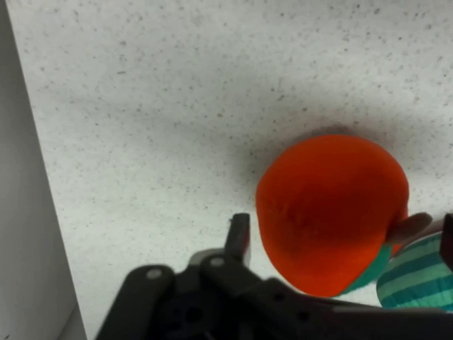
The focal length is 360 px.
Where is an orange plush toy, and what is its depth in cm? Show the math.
Location: (333, 192)
Edges: (276, 268), (389, 154)
Size in pixels = √((389 − 276)² + (268 − 154)²) = 161 px
True size ≈ 8.6 cm
Depth = focal length × true size / size in pixels = 360 × 8.6 / 161 = 19.2 cm
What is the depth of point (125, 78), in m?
0.19
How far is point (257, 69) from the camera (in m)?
0.18
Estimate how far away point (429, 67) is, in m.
0.17
